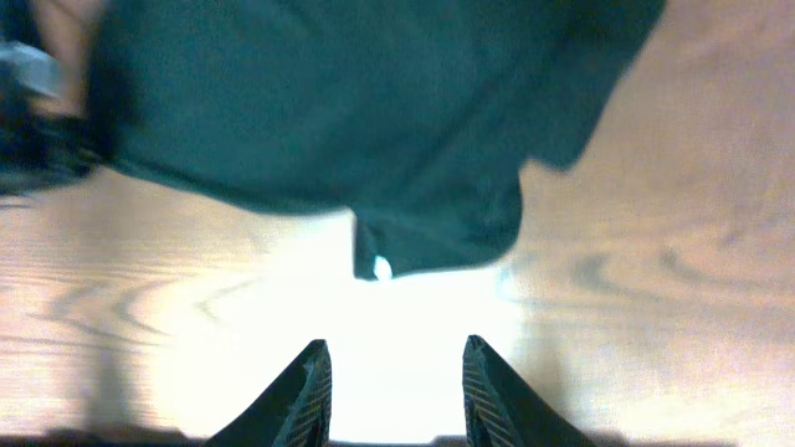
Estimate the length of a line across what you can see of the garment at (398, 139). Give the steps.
Actual span: about 54.7 cm
Opposite edges: (97, 139), (588, 139)
Span in pixels = 588 - 97 = 491 px
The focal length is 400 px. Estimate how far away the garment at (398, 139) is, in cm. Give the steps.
Depth = focal length * actual span / span in pixels = 400 * 54.7 / 491 = 44.6 cm
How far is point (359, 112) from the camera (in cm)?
42.0
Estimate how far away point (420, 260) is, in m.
0.418
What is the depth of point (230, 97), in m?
0.444
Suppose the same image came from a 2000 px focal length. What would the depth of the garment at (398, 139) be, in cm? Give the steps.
Depth = focal length * actual span / span in pixels = 2000 * 54.7 / 491 = 222.8 cm
